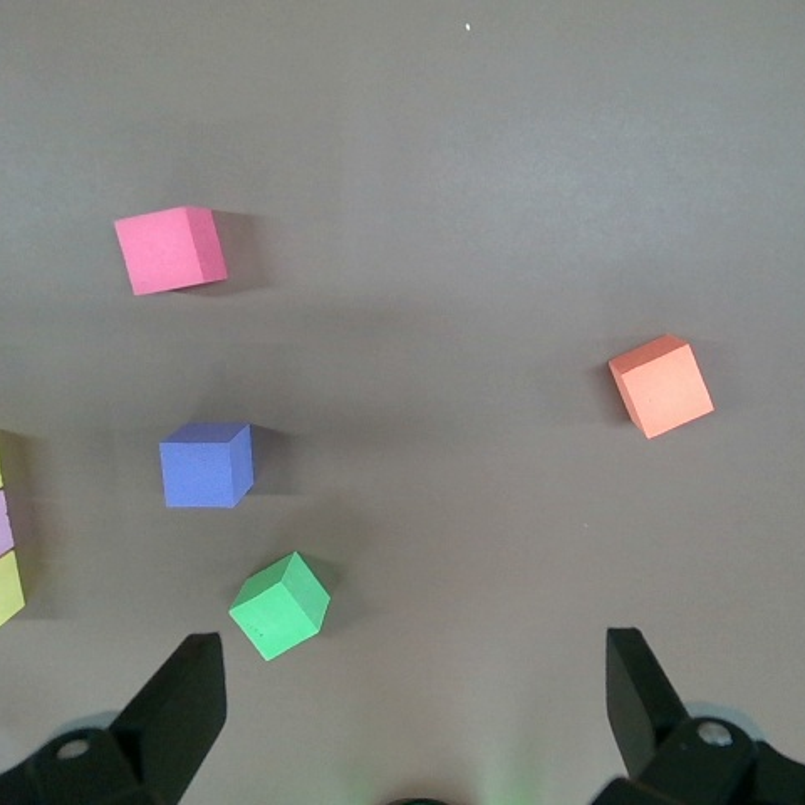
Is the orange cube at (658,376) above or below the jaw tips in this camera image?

Above

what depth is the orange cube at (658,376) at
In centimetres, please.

53.1cm

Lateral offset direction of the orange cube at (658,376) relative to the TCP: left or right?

Right

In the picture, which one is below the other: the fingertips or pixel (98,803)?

Pixel (98,803)

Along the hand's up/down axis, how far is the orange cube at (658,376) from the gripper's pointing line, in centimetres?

4.0cm up

